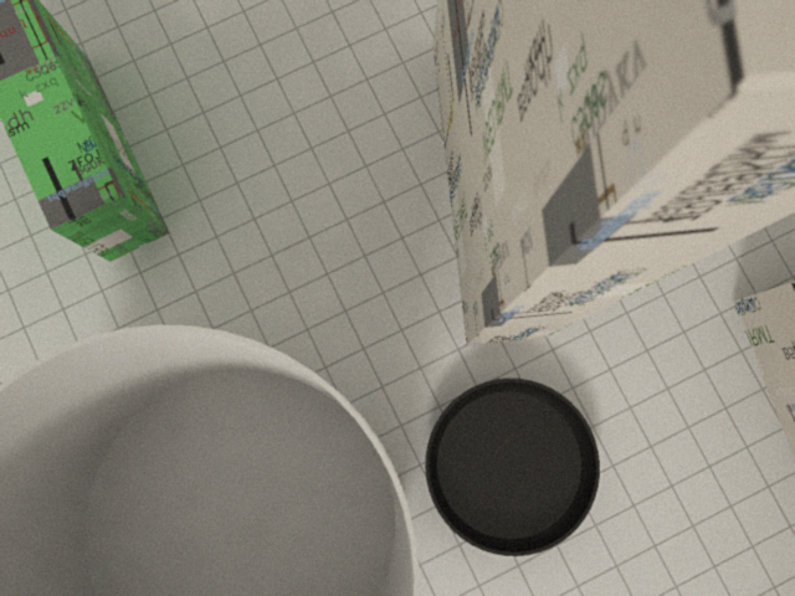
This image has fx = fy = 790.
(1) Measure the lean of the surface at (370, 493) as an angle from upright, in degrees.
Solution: 90
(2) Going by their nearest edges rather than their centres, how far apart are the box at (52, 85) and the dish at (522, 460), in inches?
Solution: 4.1
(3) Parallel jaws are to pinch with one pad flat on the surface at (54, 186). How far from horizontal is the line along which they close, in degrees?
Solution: 90
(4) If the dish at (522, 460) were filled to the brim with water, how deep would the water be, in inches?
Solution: 0.3
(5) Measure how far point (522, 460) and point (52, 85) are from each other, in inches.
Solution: 6.9
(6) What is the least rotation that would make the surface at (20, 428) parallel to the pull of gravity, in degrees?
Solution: 2
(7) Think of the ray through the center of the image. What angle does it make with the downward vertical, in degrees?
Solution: 8
